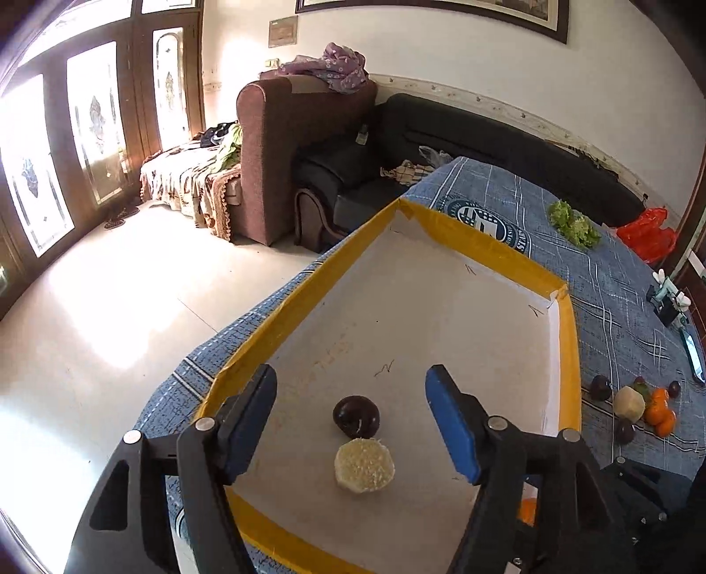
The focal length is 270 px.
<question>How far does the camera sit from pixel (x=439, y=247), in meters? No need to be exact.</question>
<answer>0.30 meters.</answer>
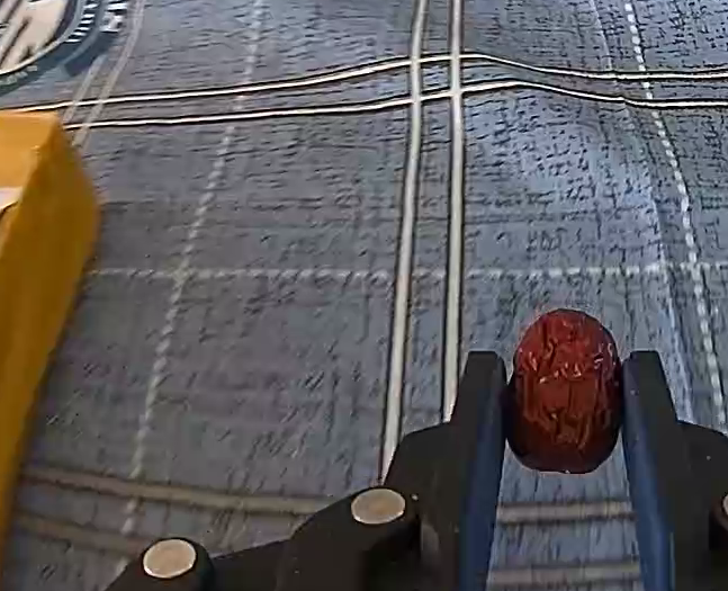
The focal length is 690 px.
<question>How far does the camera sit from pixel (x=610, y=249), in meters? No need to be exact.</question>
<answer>0.19 meters.</answer>
